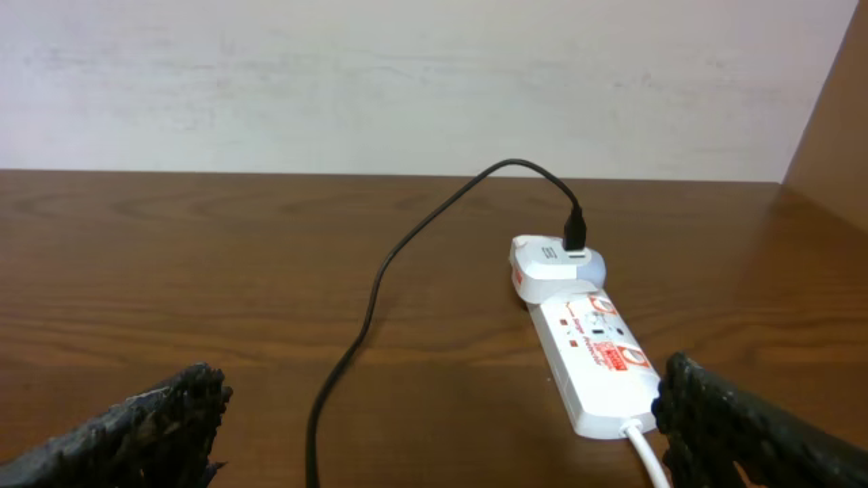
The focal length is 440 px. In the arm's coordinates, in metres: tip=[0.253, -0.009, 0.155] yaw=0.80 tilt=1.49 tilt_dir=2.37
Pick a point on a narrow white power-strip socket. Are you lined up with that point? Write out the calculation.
Narrow white power-strip socket: pixel (606, 378)
Spot straight below the gripper: below the image
Offset right in the image ≈ 0.112 m
Offset up in the image ≈ 0.137 m
Image right, in the arm's axes = (cos(yaw), sin(yaw)) = (cos(0.80), sin(0.80)) = (0.697, 0.717)
Image up, in the arm's axes = (-sin(yaw), cos(yaw)) = (-0.717, 0.697)
Move = offset right × image right + offset up × image up = 0.112 × (0.697, 0.717) + 0.137 × (-0.717, 0.697) = (-0.020, 0.176) m
Target = tip + move = (0.253, -0.009) + (-0.020, 0.176) = (0.233, 0.167) m
Distance to move = √((-0.020)² + 0.176²) = 0.177 m
Lined up (within 0.02 m)? 0.177 ≥ 0.02, so no
